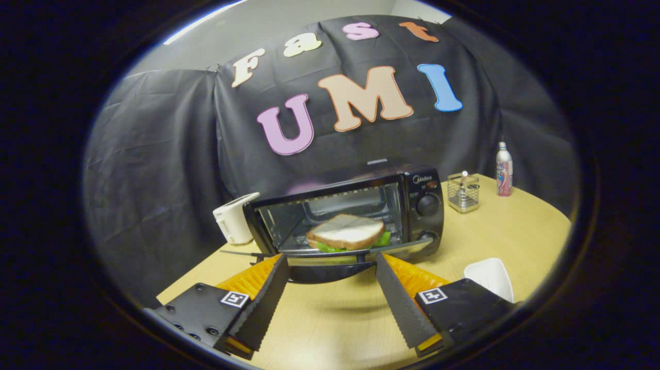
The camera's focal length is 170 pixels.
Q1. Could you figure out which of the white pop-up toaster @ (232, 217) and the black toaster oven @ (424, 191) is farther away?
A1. The white pop-up toaster

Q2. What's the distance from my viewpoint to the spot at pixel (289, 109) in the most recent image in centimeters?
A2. 69.8 cm

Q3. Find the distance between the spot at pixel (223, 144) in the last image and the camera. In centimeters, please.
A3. 81.3 cm

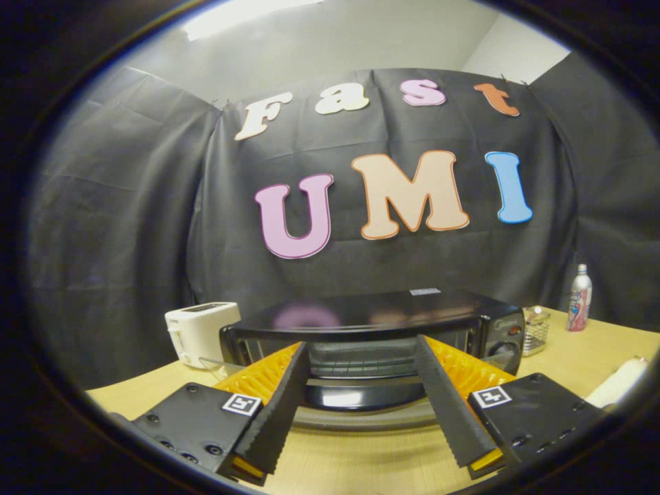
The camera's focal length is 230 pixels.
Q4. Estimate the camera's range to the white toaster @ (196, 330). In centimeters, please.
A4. 43.7 cm

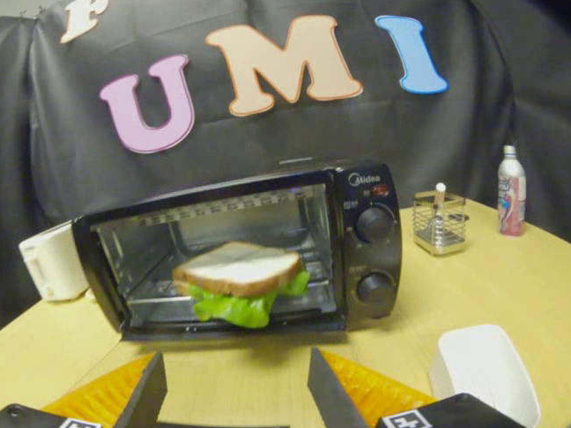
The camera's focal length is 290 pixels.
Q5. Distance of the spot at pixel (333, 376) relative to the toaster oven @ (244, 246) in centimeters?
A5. 25.1 cm

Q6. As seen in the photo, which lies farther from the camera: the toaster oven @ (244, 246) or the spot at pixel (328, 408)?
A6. The toaster oven @ (244, 246)

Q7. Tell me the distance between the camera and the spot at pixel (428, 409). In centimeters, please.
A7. 6.6 cm

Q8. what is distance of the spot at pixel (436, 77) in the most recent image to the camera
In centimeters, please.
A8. 65.9 cm

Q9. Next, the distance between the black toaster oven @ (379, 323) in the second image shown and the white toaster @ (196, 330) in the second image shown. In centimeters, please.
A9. 46.0 cm

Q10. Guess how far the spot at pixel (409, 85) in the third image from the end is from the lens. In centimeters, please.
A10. 53.9 cm

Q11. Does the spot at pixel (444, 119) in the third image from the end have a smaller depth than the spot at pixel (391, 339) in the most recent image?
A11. No

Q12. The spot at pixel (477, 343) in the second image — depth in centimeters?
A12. 16.5 cm

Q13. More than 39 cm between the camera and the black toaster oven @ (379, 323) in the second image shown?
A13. No

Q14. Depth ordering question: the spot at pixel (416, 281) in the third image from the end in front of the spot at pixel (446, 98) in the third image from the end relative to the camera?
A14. Yes

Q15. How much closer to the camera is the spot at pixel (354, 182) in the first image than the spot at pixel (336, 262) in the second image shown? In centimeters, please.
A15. 46.7 cm

